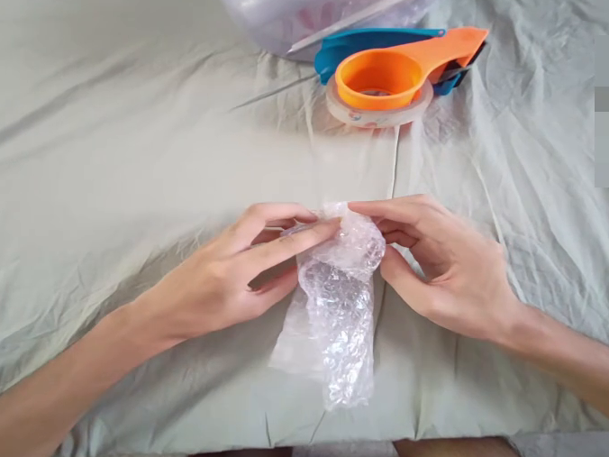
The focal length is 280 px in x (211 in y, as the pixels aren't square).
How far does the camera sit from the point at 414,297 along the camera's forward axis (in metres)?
0.18

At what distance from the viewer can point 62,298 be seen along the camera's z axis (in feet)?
0.80

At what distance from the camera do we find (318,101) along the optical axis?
31.7 cm

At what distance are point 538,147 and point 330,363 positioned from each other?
0.34 meters

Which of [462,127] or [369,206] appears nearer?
[369,206]

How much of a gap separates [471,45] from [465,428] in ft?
1.39

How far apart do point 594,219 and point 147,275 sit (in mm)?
416

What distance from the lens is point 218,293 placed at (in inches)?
6.70

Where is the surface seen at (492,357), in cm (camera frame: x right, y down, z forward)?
(15.1, 13.8, 23.3)

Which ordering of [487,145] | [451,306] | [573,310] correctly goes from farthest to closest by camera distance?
[487,145]
[573,310]
[451,306]

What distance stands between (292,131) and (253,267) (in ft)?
0.71

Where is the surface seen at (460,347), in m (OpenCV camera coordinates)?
(0.126, 0.128, 0.234)

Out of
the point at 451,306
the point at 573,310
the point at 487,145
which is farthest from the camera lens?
the point at 487,145

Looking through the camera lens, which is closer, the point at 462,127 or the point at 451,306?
the point at 451,306

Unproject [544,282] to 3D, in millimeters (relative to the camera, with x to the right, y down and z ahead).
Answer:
(209, 63, 255)

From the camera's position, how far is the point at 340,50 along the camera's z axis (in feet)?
0.96

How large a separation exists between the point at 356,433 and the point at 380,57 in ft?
1.39

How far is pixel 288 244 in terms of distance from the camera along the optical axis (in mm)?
179

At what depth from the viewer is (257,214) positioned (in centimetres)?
18.1

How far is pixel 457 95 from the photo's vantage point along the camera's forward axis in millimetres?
319

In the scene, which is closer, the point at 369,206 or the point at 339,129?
the point at 369,206

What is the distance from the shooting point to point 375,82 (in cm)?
30.5

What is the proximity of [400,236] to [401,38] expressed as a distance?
0.831ft
